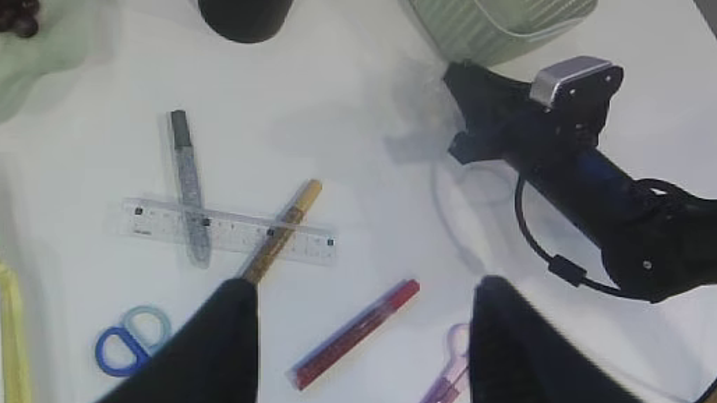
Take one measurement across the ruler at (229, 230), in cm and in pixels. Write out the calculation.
Real size: about 16.9 cm
Edges: (122, 215), (337, 247)
Size in the image = sqrt((337 - 122)^2 + (247 - 215)^2) = 217 px
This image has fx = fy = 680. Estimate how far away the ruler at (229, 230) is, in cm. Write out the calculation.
Depth = focal length * real size / size in the image = 680 * 16.9 / 217 = 53.0 cm
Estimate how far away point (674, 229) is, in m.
0.45
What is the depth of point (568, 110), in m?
0.50
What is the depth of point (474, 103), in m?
0.55
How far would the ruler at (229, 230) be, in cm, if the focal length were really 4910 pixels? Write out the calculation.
Depth = focal length * real size / size in the image = 4910 * 16.9 / 217 = 382.4 cm
